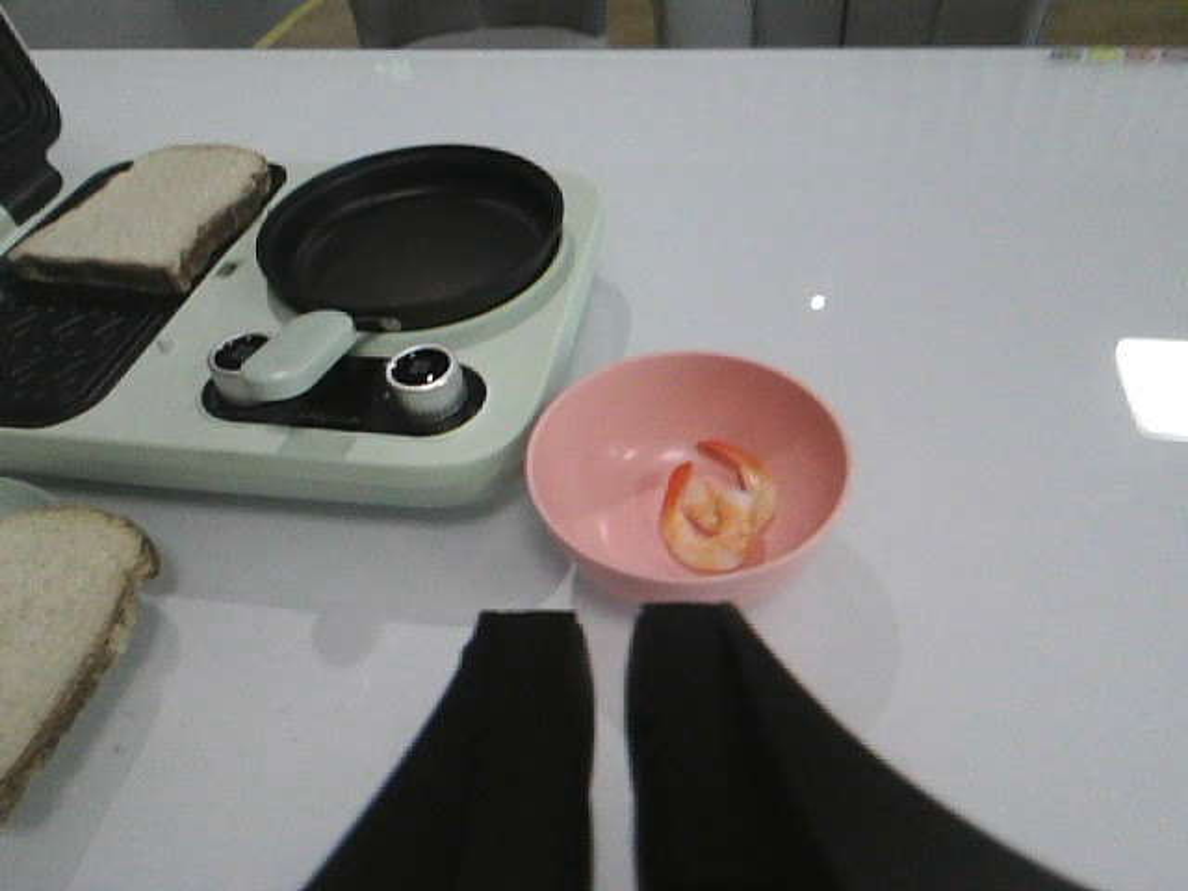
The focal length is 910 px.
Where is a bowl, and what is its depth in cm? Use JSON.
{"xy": [607, 444], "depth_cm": 41.2}
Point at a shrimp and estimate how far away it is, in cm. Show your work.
Pixel: (711, 520)
Opposite edges: (669, 483), (760, 532)
Apparent span = sqrt((760 - 669)^2 + (532 - 483)^2) = 103 px
Real span: about 4.8 cm
Distance = focal length * real span / apparent span = 910 * 4.8 / 103 = 42.4 cm
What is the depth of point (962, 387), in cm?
46.9
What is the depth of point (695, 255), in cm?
57.5
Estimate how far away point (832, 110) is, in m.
0.70
